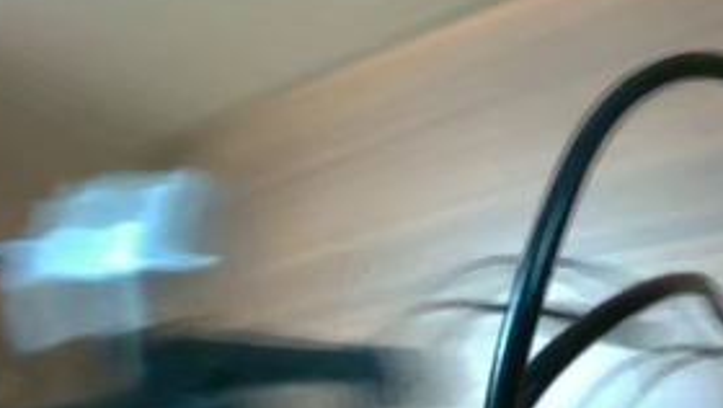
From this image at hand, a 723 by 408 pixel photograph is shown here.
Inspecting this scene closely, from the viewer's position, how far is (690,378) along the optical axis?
0.435m

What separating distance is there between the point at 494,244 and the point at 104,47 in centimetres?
46.3

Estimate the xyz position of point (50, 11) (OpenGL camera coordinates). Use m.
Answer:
(-0.273, 0.173, -0.795)

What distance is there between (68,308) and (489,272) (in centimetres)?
32.8

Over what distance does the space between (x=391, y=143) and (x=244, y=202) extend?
20.1 centimetres

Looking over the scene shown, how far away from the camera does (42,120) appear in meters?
0.989

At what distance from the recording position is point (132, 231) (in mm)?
317

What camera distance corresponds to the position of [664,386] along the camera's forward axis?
445 mm

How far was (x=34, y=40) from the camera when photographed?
84.9 centimetres

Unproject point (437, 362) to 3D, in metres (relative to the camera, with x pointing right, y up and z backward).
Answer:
(0.055, -0.109, -0.579)

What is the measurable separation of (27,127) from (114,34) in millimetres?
221

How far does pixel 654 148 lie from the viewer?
1.661ft

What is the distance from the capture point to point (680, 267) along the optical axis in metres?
0.464

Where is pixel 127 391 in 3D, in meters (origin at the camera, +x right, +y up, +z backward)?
(-0.068, -0.056, -0.266)

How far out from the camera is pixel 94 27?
811mm

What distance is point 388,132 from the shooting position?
2.343ft
